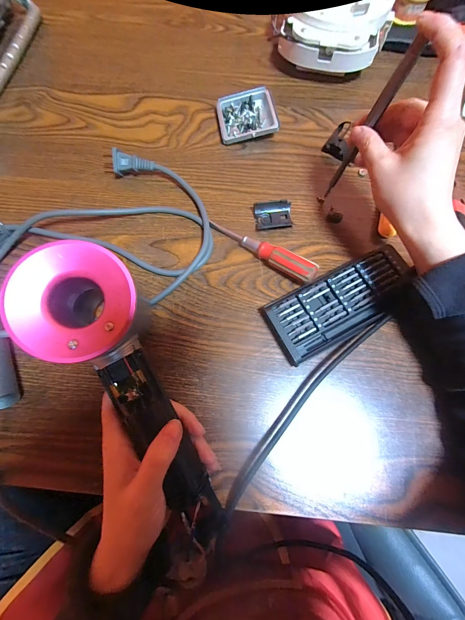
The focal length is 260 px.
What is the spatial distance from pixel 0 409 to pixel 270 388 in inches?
9.95

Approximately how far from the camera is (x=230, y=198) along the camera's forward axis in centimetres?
30.9

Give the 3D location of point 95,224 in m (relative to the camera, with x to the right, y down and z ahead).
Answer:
(-0.156, -0.098, 0.300)

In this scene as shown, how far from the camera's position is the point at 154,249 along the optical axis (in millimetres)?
290

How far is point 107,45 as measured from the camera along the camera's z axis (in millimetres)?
376

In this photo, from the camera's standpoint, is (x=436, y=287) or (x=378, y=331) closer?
(x=436, y=287)

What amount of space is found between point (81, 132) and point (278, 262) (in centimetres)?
30.1

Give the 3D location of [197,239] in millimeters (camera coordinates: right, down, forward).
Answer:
(-39, -79, 294)

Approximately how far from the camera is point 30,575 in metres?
0.301

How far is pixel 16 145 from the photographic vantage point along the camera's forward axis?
32.3 centimetres

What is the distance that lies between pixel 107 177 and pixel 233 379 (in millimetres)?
280

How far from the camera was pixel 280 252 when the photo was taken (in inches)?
10.44

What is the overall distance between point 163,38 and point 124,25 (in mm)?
63

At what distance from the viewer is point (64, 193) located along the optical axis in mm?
309

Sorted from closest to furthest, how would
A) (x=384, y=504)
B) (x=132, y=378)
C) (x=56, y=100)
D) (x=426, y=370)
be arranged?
(x=132, y=378)
(x=384, y=504)
(x=426, y=370)
(x=56, y=100)

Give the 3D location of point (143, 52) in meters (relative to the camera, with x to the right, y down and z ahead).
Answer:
(-0.127, -0.364, 0.371)

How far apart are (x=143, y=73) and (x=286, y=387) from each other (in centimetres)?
45.0

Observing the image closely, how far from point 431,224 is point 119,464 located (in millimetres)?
293

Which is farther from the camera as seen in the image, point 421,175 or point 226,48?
point 226,48

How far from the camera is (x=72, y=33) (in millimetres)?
378

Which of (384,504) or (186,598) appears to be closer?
(384,504)

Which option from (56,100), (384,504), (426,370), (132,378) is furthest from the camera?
(56,100)

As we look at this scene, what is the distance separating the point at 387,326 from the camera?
0.269m
